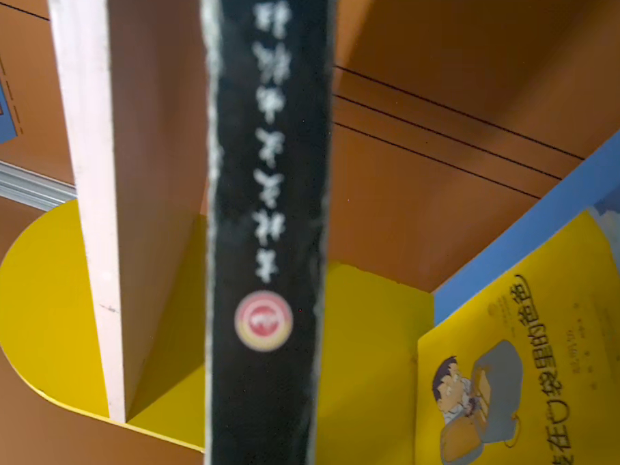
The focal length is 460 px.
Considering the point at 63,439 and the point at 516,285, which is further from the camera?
the point at 63,439

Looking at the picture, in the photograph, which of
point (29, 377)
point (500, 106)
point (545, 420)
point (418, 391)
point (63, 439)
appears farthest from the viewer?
point (63, 439)

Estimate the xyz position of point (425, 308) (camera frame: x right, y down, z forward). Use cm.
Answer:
(11.2, 7.4, 47.7)

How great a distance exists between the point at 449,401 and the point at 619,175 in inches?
7.24

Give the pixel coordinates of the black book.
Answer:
[264, 227]

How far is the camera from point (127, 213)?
14.5 centimetres

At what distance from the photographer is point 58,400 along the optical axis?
0.317 m

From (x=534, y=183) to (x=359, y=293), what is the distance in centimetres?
31.4

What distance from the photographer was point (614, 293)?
0.255 m

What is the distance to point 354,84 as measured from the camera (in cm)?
56.4

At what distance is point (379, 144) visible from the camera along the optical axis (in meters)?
0.624

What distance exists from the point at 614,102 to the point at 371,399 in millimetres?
392

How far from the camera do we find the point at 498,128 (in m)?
0.582

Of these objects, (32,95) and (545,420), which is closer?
(545,420)

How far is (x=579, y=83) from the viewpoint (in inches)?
20.68

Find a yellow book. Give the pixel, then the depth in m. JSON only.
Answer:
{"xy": [547, 381], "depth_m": 0.281}

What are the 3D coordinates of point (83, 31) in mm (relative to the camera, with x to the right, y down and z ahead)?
(-45, -37, 88)

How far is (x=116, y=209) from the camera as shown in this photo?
0.422 feet
